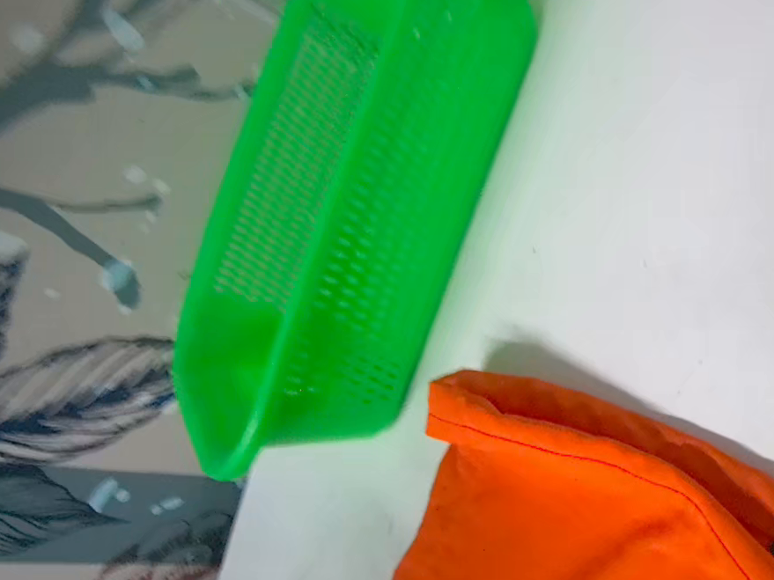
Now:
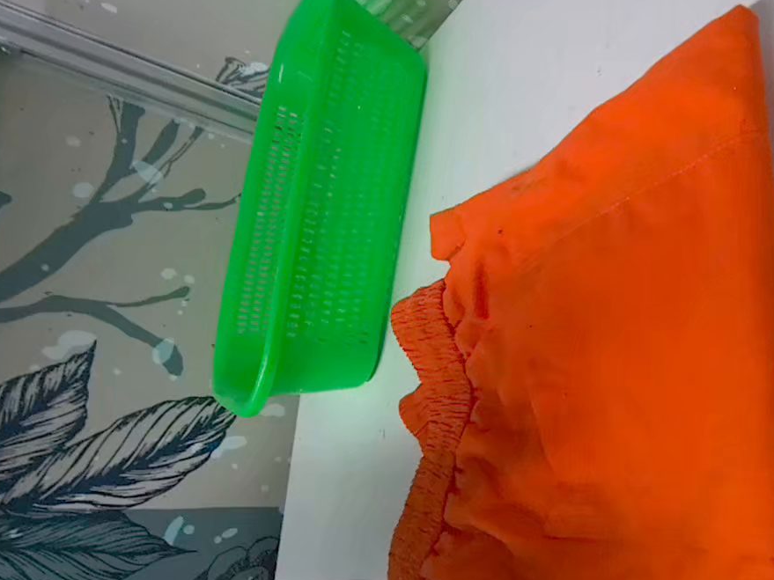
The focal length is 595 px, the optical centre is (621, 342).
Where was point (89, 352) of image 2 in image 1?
[16, 264]
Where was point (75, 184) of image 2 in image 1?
[17, 29]
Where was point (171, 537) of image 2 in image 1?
[98, 502]
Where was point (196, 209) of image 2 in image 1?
[185, 97]
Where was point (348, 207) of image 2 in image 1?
[400, 223]
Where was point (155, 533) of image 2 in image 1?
[79, 497]
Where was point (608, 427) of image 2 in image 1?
out of view
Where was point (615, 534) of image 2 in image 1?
out of view
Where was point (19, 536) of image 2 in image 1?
out of view
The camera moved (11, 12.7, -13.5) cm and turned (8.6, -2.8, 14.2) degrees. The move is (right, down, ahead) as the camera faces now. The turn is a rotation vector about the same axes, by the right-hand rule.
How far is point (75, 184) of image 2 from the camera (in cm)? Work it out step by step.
In image 1: (17, 29)
Lens distortion: small, but non-square pixels can throw off triangulation
Depth by eye ~ 66.3 cm
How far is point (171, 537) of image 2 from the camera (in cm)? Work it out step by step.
In image 1: (98, 502)
Lens distortion: small, but non-square pixels can throw off triangulation
Depth by eye ~ 67.8 cm
